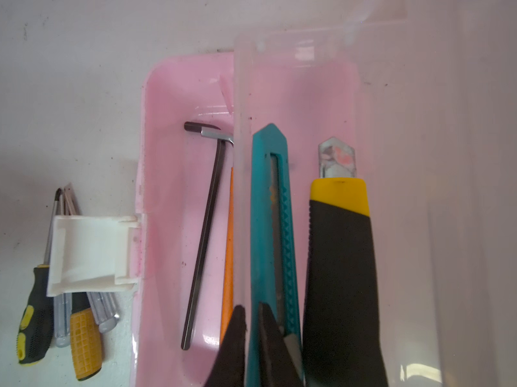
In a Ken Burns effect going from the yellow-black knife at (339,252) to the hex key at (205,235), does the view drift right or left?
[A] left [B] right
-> [A]
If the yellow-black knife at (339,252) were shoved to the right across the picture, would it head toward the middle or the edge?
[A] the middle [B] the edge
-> [B]
